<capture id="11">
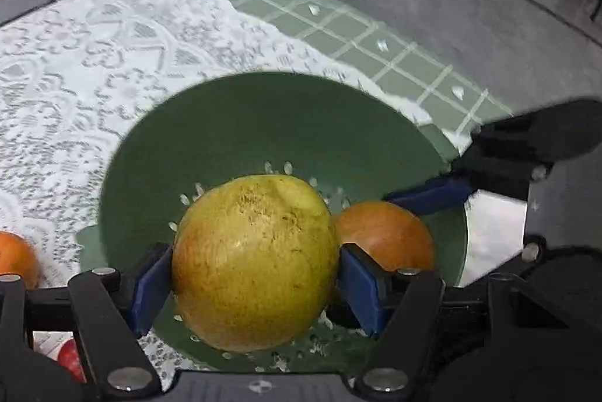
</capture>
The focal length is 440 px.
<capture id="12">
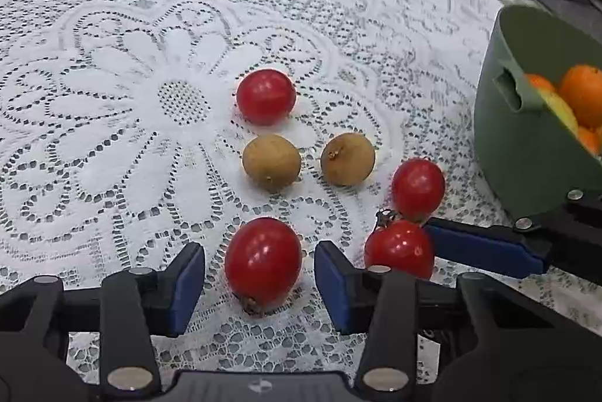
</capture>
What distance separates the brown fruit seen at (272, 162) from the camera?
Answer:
19.7 cm
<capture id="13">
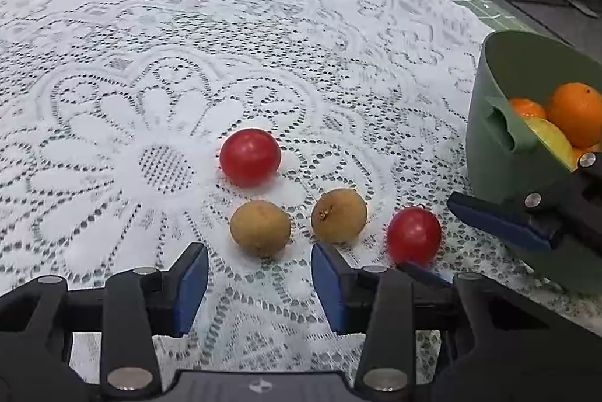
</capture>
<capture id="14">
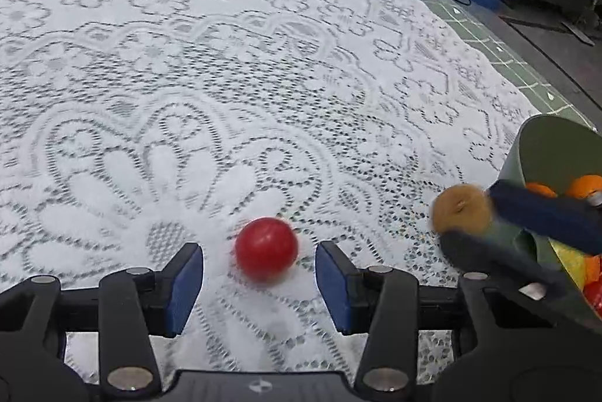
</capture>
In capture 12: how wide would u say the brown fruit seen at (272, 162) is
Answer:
2.6 cm
